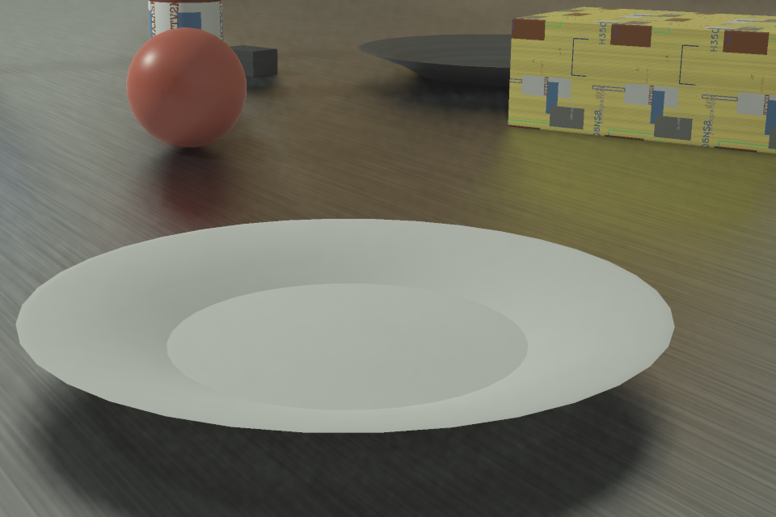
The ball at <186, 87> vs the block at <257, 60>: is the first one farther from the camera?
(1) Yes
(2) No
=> 2
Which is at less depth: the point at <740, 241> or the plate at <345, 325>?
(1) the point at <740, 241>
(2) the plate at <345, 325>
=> 2
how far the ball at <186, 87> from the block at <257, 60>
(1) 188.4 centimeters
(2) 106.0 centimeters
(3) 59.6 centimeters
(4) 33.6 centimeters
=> 4
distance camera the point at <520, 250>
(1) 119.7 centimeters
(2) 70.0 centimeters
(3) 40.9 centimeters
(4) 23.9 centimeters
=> 3
